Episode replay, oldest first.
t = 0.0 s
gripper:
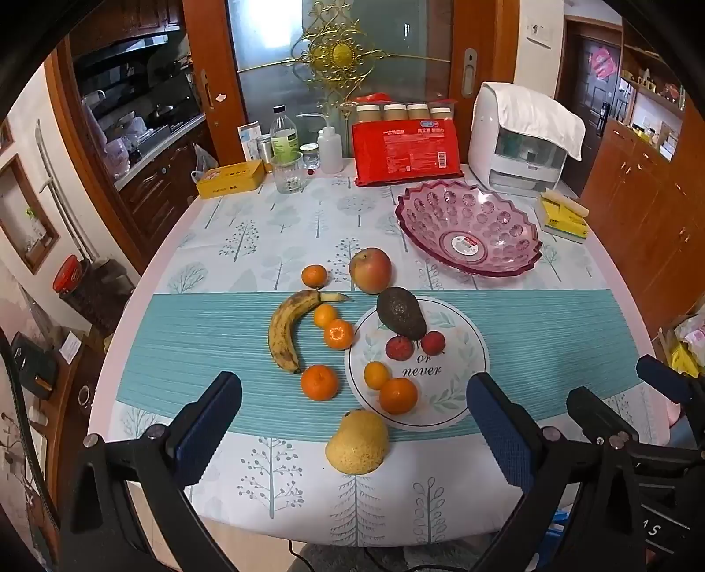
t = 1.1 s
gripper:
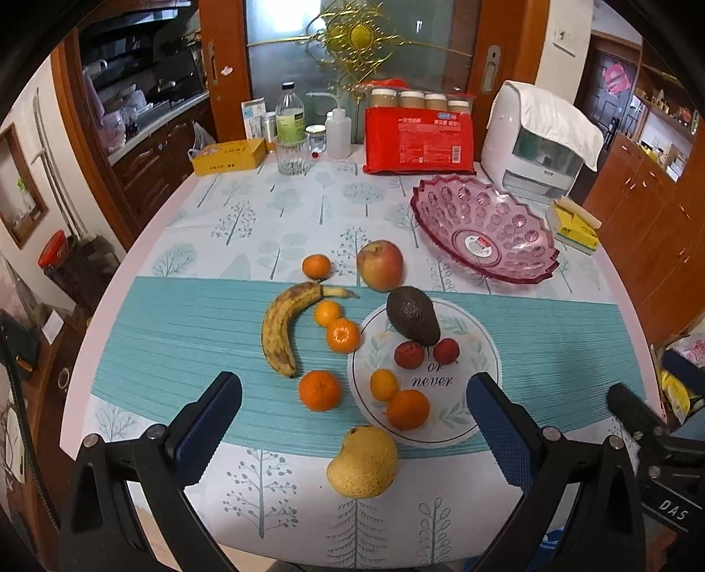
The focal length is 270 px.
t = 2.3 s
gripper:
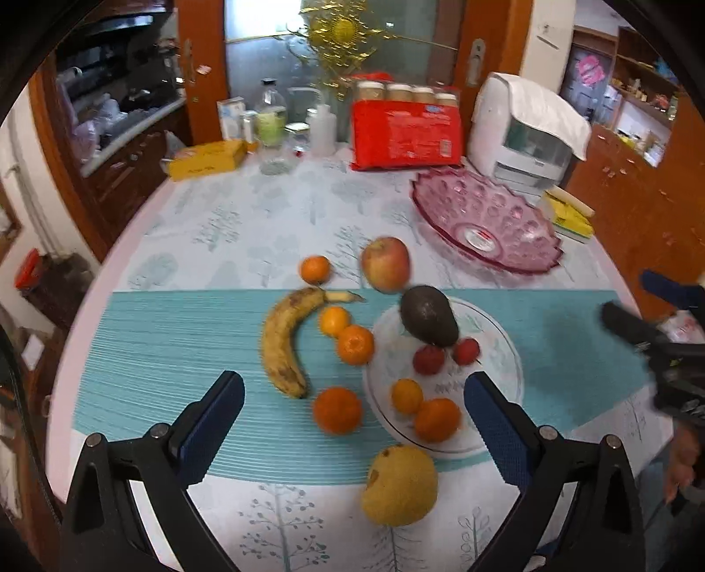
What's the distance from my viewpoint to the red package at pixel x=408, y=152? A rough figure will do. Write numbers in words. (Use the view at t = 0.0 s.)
five hundred sixty-nine millimetres
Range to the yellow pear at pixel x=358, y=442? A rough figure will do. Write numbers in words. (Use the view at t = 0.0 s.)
two hundred thirty-four millimetres
